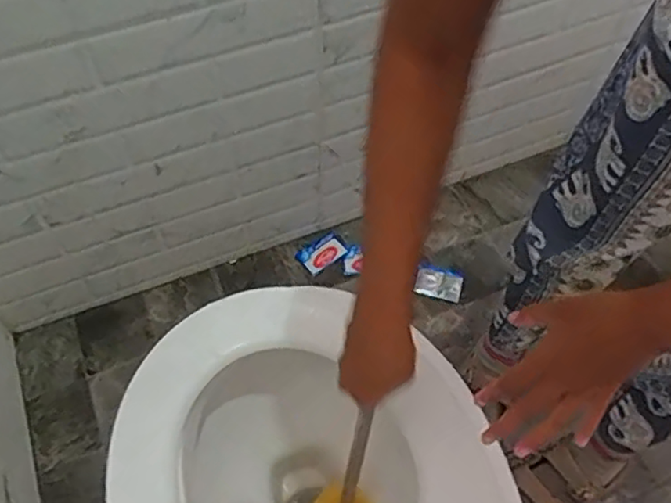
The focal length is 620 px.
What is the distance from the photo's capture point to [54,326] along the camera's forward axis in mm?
1081

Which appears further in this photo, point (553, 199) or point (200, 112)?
point (200, 112)

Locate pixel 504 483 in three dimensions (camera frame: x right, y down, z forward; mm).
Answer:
(166, 228, 609)

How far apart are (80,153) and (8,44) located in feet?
0.58

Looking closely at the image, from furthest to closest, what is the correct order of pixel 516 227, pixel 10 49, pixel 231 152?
pixel 516 227 > pixel 231 152 > pixel 10 49

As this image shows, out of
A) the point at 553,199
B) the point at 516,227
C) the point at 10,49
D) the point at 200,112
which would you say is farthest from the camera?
the point at 516,227

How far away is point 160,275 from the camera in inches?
44.07

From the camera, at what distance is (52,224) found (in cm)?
90.5

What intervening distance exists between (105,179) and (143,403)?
0.40 metres

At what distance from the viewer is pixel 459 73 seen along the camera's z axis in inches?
17.29

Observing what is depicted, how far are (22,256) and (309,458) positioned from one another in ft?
1.74

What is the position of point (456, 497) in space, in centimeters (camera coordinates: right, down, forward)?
(11.7, 23.8, 59.9)

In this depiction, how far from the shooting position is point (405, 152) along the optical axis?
453 millimetres

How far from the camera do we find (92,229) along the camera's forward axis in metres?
0.95

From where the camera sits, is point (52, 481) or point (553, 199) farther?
point (52, 481)

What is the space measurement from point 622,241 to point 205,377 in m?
0.48

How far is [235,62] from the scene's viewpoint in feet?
2.70

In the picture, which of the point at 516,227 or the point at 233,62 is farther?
the point at 516,227

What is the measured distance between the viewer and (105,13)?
27.32 inches

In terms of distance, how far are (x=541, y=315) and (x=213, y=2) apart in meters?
0.53

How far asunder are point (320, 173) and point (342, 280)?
21.4cm

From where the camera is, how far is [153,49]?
0.75m

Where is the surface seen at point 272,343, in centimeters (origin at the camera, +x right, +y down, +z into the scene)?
(-7.0, 10.1, 67.7)
